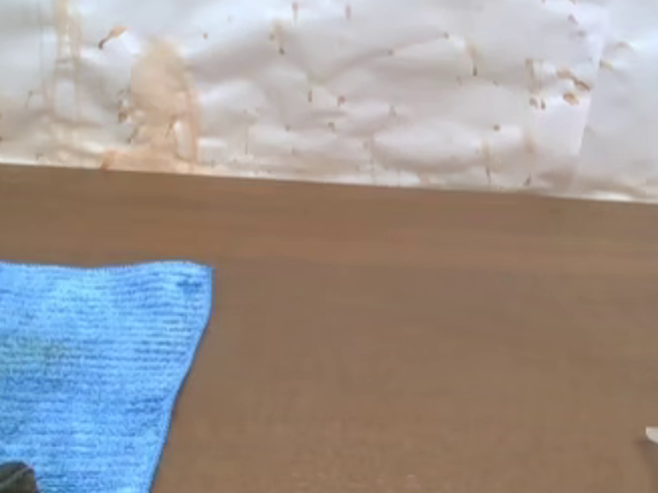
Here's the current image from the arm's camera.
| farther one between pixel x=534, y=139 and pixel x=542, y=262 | pixel x=534, y=139 |
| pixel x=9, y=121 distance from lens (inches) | 23 |
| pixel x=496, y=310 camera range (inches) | 18 |
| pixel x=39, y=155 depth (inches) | 24 |
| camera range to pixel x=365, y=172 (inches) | 24 |
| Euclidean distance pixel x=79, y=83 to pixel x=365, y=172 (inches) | 10 |
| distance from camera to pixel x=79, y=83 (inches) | 23 |
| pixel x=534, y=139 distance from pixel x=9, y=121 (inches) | 19 |
